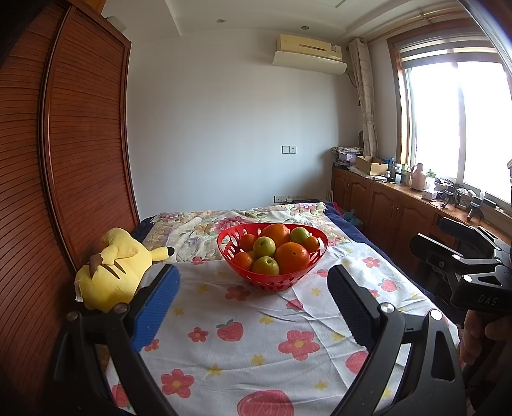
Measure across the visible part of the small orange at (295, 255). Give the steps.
True span: about 6.6 cm
Opposite edges: (277, 262), (307, 251)
Apparent span = sqrt((307 - 277)^2 + (262 - 251)^2) = 32 px
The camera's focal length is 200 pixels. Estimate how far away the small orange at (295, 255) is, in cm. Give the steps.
Distance from the camera = focal length * true span / apparent span = 200 * 6.6 / 32 = 41.2 cm
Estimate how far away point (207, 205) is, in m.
2.26
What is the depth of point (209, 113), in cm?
188.1
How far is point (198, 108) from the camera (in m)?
1.84
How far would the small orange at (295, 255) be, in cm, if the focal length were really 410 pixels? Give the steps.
Distance from the camera = focal length * true span / apparent span = 410 * 6.6 / 32 = 84.6 cm
